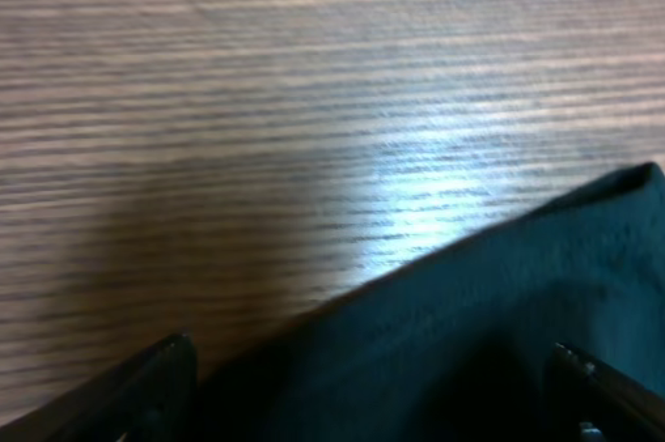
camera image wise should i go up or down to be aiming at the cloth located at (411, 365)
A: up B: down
B: down
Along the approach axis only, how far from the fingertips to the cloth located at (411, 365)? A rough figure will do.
18 mm
